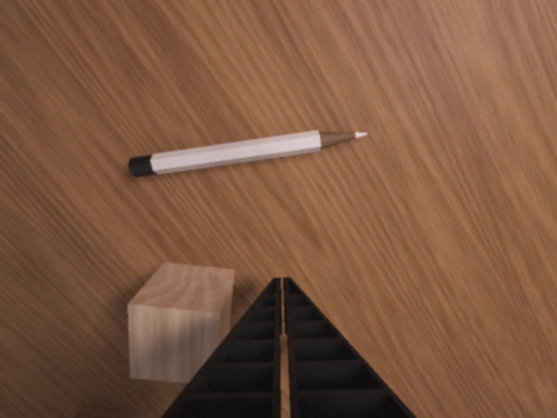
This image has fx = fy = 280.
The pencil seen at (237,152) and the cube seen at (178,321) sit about 8.0 cm from each other.
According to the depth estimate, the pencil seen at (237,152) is 13.1 cm from the camera.
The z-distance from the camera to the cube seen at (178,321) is 12.1 cm.
